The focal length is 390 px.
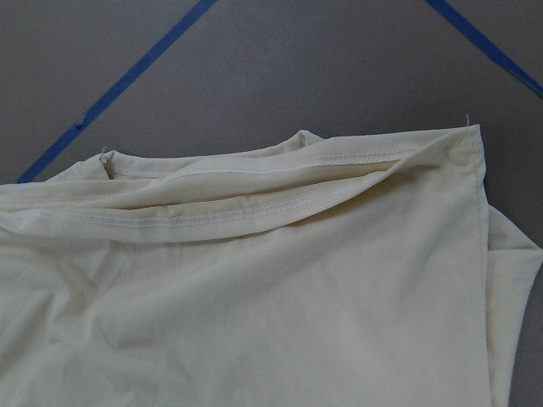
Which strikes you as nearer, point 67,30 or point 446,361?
point 446,361

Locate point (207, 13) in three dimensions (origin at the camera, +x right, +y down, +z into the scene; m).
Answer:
(-0.052, -0.152, 0.315)

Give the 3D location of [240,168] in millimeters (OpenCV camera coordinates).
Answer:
(-24, -26, 298)

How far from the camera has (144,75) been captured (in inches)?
12.46

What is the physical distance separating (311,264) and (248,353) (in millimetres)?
79

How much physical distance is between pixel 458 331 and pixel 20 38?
0.42 m

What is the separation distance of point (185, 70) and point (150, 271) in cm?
16.0

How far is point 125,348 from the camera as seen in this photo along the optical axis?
0.29 metres

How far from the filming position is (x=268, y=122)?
301 mm

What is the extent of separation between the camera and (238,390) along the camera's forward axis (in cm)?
28.4

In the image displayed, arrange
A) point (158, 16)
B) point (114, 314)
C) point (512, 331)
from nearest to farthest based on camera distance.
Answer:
point (512, 331) < point (114, 314) < point (158, 16)

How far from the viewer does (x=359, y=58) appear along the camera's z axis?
29.7cm

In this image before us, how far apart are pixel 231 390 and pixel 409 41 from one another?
0.947 feet

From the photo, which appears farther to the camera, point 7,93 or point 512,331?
point 7,93

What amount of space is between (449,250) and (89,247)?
27.0 centimetres

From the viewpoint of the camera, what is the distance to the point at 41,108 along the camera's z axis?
0.33 metres

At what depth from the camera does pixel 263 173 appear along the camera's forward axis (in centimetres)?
29.4

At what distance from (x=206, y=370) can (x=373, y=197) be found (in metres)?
0.18

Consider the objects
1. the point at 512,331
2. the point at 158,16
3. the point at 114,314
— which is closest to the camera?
the point at 512,331

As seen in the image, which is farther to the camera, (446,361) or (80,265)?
(80,265)

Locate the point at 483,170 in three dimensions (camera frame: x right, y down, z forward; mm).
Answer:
(144, -21, 268)

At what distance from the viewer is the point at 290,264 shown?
0.943 feet

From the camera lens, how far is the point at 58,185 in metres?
0.32
